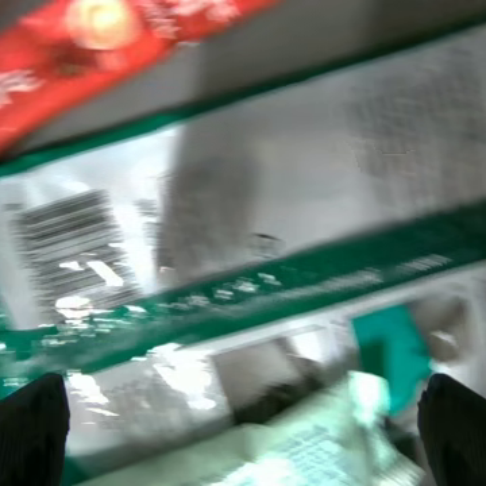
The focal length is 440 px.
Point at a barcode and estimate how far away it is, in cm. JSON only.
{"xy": [68, 231], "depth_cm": 13.9}
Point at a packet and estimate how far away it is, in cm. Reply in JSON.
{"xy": [85, 42], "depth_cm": 12.8}
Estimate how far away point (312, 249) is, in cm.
14.1
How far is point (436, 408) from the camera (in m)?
0.087
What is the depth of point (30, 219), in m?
0.139
